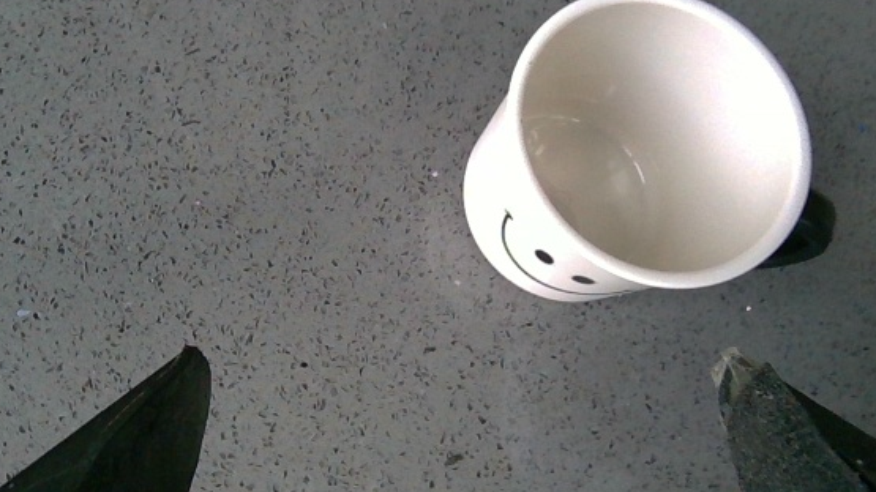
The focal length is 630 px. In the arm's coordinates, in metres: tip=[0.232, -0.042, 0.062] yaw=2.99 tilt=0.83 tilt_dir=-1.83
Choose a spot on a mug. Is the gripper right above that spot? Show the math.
Mug: at (641, 160)
Going straight down, the gripper lands at: (370, 408)
Error right in the picture ~ 0.110 m
Error up in the picture ~ 0.103 m
Picture right, in the arm's axes = (cos(yaw), sin(yaw)) = (cos(2.99), sin(2.99)) = (-0.989, 0.151)
Picture up, in the arm's axes = (-sin(yaw), cos(yaw)) = (-0.151, -0.989)
Move = error right * picture right + error up * picture up = 0.110 * (-0.989, 0.151) + 0.103 * (-0.151, -0.989) = (-0.124, -0.085) m
Target = tip + move = (0.232, -0.042) + (-0.124, -0.085) = (0.108, -0.127) m
Distance to move = sqrt((-0.124)**2 + (-0.085)**2) = 0.150 m
Lined up (within 0.02 m)? 0.150 >= 0.02, so no
